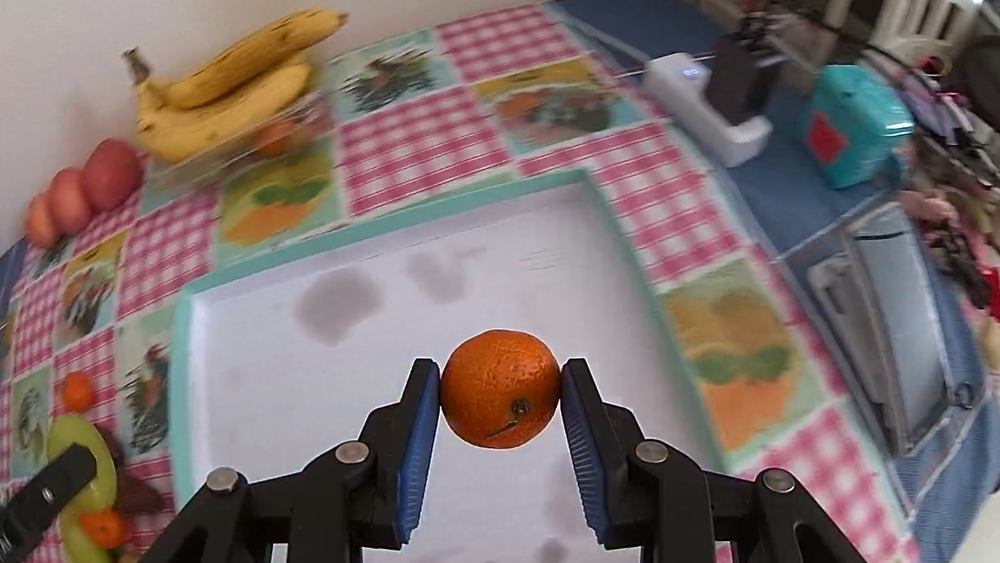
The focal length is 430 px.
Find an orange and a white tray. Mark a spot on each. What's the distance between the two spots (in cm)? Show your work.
Orange: at (499, 391), depth ≈ 10.6 cm
White tray: at (295, 340), depth ≈ 24.4 cm
Gap in the image plane ≈ 12.5 cm
Depth gap = 24.4 − 10.6 = 13.8 cm
Total distance = √(gap in the image plane² + depth gap²) = √(12.5² + 13.8²) = 18.6 cm
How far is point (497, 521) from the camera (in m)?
0.186
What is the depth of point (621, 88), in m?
0.343
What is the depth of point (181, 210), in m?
0.319
